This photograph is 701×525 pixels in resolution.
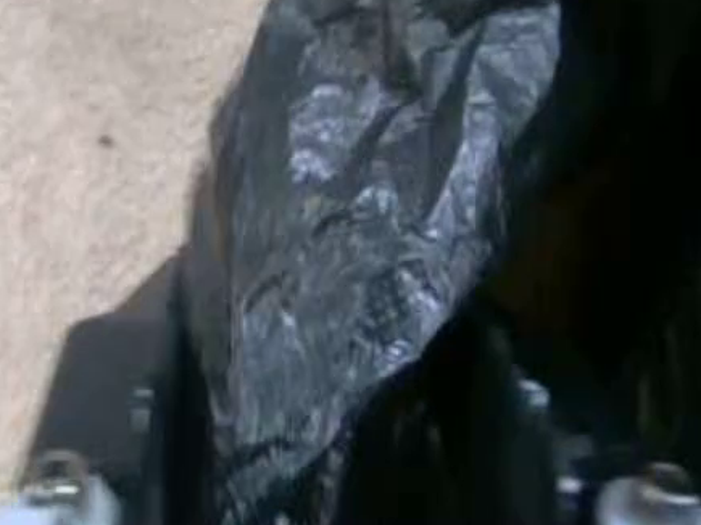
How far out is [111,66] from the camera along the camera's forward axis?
378 mm

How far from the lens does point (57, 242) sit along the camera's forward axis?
14.50 inches

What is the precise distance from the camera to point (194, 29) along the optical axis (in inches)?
15.01

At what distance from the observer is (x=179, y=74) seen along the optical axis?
37.9cm

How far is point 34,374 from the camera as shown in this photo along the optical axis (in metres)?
0.361
